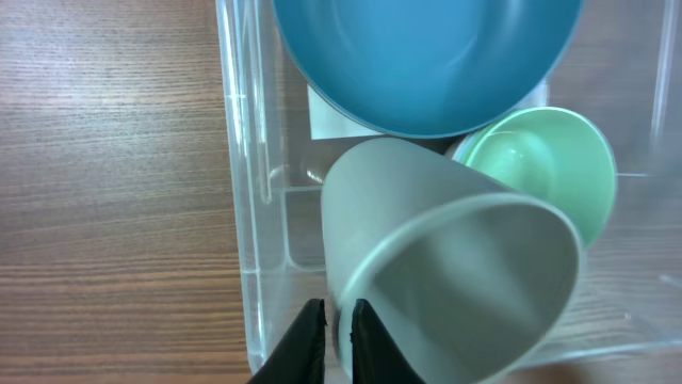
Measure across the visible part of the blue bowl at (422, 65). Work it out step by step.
True span ≈ 17.2 cm
Edges: (299, 68), (551, 68)
Span in the image = 551 - 299 = 252 px
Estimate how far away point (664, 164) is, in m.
0.333
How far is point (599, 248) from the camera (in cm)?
33.9
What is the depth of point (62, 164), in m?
0.272
